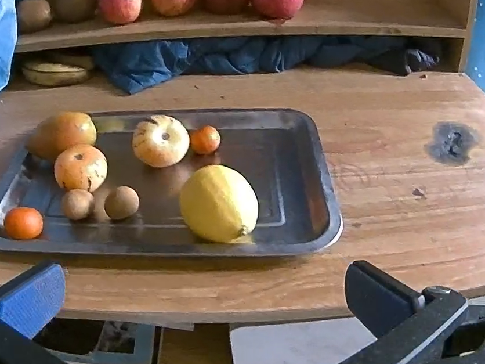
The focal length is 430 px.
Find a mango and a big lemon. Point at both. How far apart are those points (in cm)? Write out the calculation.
Mango: pixel (61, 134), depth ≈ 39.9 cm
Big lemon: pixel (218, 204), depth ≈ 31.1 cm
Offset across the image ≈ 15.7 cm
Depth offset = 39.9 - 31.1 = 8.8 cm
Total distance = √(offset across the image² + depth offset²) = √(15.7² + 8.8²) = 18.0 cm
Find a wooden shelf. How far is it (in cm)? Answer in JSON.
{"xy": [373, 15], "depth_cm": 54.8}
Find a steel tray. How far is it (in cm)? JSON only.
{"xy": [292, 137], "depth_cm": 44.3}
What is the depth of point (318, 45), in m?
0.557
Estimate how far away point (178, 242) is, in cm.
33.7
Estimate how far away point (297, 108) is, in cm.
49.0
